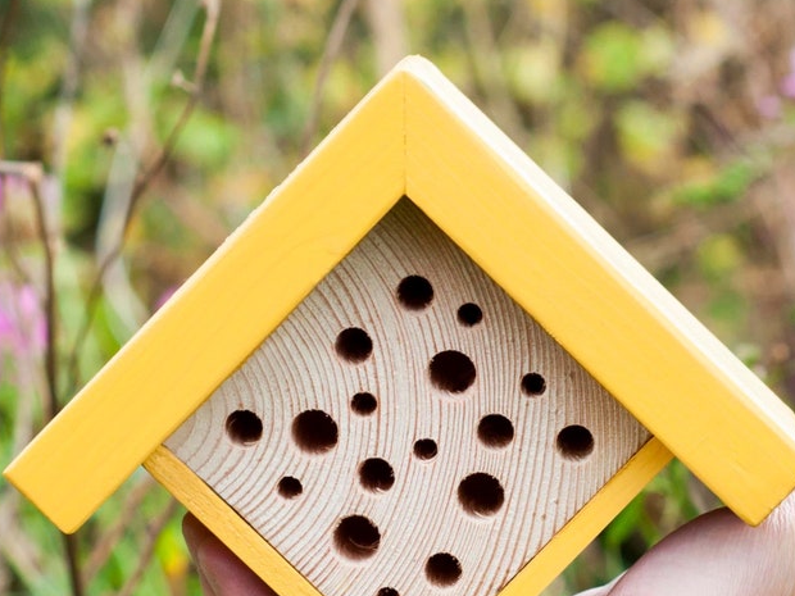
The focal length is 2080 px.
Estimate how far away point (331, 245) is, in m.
0.453
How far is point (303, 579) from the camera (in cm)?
48.2
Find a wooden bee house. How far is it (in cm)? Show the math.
Position in the image: (417, 392)
Edge pixels: (13, 463), (750, 373)
Size in pixels = √((750 - 13)² + (463 - 373)²) = 742 px
Actual size ≈ 17.0 cm
Distance = focal length · actual size / size in pixels = 2080 · 17.0 / 742 = 47.7 cm
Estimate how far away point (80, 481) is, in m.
0.461
